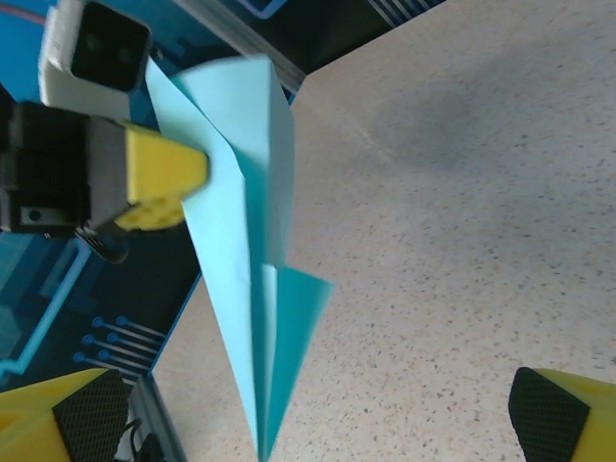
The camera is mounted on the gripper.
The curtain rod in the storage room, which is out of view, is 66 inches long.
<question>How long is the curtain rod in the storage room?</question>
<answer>66 inches long</answer>
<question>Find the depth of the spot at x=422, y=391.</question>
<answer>29.1 centimetres</answer>
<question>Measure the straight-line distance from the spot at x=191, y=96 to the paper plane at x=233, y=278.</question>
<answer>9.3 centimetres</answer>
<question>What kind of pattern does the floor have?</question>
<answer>The floor is pale with small brownish speckles scattered over it.</answer>
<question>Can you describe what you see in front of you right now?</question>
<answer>A folded light-blue paper shape with a pointed tip is held by a robotic gripper with a yellow fingertip, above a pale speckled floor. To the left is a dark surface with bright blue circuit-like lines. Two more yellow fingers with dark pads show at the bottom corners of the view.</answer>
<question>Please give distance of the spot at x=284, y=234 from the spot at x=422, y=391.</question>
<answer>17.6 centimetres</answer>
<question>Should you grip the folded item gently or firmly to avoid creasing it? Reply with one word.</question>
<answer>Gently</answer>
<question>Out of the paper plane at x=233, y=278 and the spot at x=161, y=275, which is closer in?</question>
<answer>the paper plane at x=233, y=278</answer>
